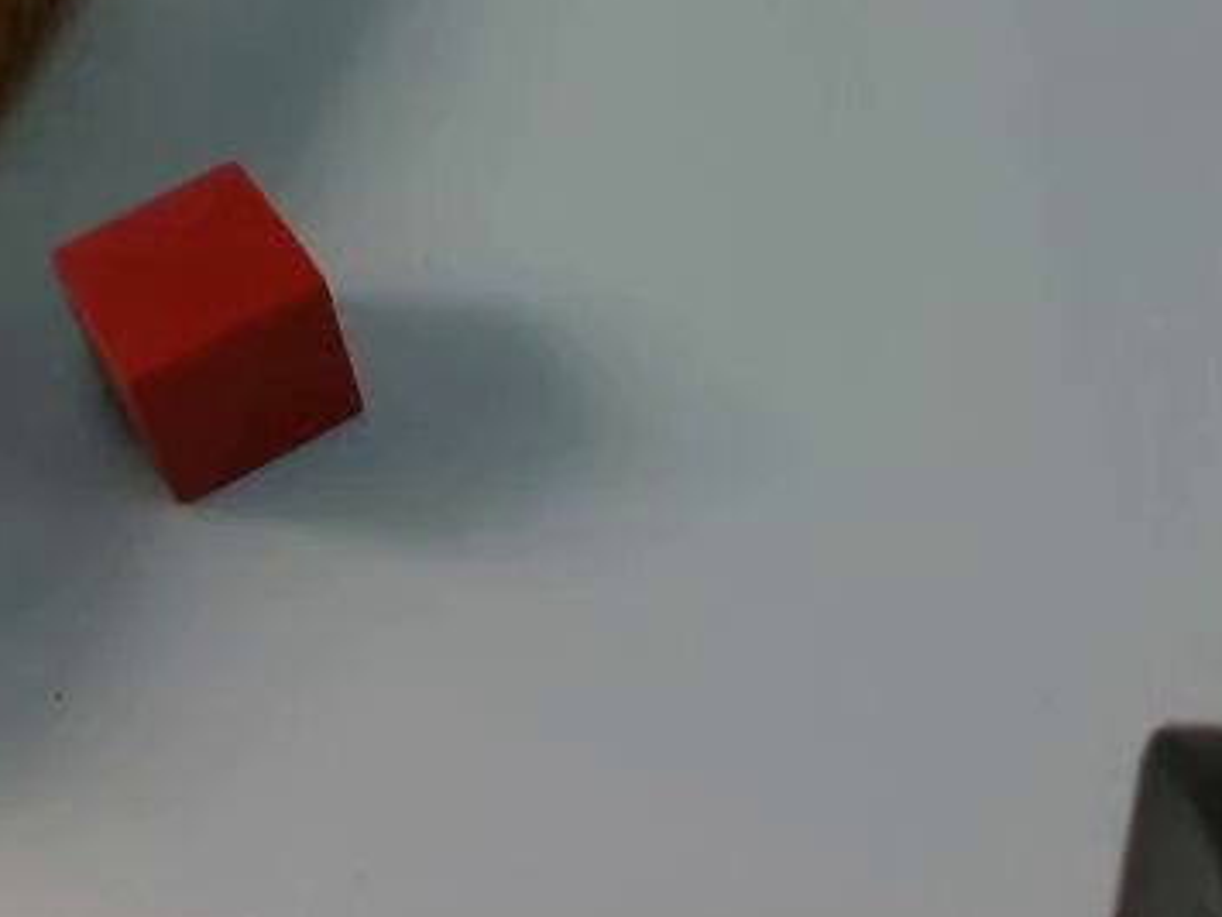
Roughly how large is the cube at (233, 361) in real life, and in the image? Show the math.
Physical span: about 6.7 cm
Endpoints: (149, 199), (280, 452)
Apparent span = sqrt((280 - 149)^2 + (452 - 199)^2) = 285 px
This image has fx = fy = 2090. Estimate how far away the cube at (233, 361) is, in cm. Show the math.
Depth = focal length * physical span / apparent span = 2090 * 6.7 / 285 = 49.1 cm
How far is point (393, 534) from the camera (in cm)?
48.0
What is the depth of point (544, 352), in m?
0.508
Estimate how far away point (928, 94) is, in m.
0.545
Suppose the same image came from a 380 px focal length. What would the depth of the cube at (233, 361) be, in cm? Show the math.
Depth = focal length * physical span / apparent span = 380 * 6.7 / 285 = 8.9 cm
